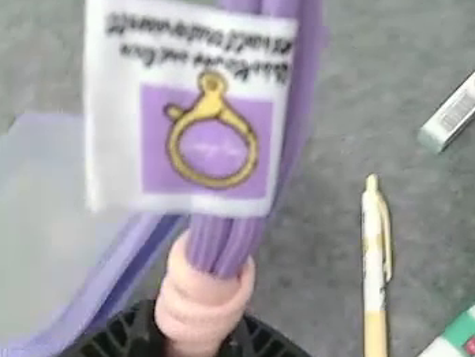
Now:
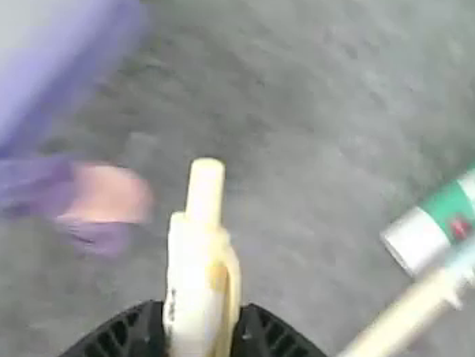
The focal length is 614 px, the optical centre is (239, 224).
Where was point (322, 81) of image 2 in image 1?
[341, 244]
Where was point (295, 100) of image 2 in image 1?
[321, 261]
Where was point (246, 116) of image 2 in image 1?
[283, 279]
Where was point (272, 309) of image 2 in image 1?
out of view
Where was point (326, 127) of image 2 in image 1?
[350, 280]
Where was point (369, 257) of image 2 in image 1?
out of view
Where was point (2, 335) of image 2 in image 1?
out of view
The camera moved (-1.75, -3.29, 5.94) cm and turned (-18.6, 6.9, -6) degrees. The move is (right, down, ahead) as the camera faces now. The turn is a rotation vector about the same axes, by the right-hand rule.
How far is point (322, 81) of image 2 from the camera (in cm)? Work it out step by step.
In image 1: (341, 244)
Lens distortion: small
With the camera's turn undone = (341, 244) rotated by (18.6, -6.9, 6) degrees = (276, 48)
Disparity in x = 276 - 322 = -46 px
Pixels from centre = 276 - 239 = 37 px
Depth = (focal length · move right - pixels from centre · move ahead) / disparity = (614 · (-1.75) - 37 · 5.94) / (-46) = (-1074.5 - 219.78) / (-46) = -1294.28 / (-46) = 28.1 cm
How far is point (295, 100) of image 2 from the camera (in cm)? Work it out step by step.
In image 1: (321, 261)
Lens distortion: small
With the camera's turn undone = (321, 261) rotated by (18.6, -6.9, 6) degrees = (254, 63)
Disparity in x = 254 - 295 = -41 px
Pixels from centre = 254 - 239 = 15 px
Depth = (focal length · move right - pixels from centre · move ahead) / disparity = (614 · (-1.75) - 15 · 5.94) / (-41) = (-1074.5 - 89.1) / (-41) = -1163.6 / (-41) = 28.4 cm
